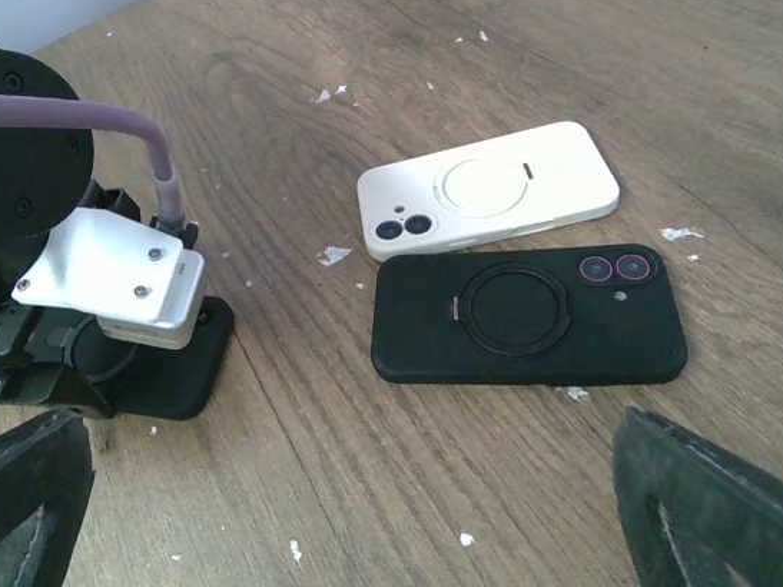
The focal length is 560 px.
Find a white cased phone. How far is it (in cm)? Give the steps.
Pixel: (490, 193)
Endpoints: (361, 218), (605, 164)
Size in pixels = sqrt((605 - 361)^2 + (218 - 164)^2) = 250 px
True size: about 15.0 cm
Depth = focal length * true size / size in pixels = 560 * 15.0 / 250 = 33.6 cm
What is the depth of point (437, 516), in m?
0.250
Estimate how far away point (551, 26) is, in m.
0.444
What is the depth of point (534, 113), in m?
0.389
